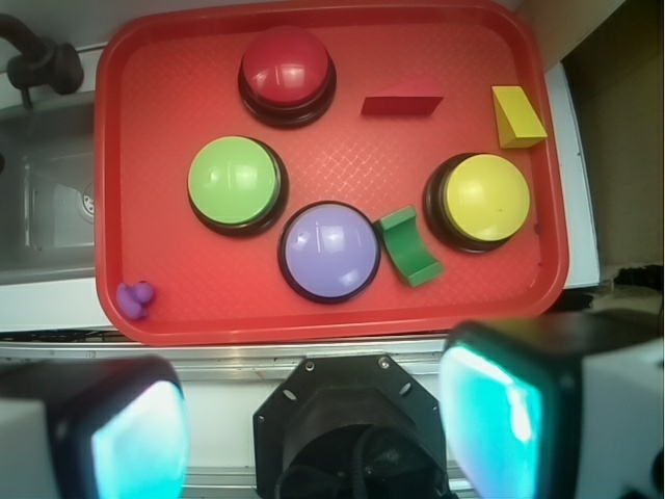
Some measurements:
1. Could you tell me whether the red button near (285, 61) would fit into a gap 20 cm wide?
yes
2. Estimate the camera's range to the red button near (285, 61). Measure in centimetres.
28.7 cm
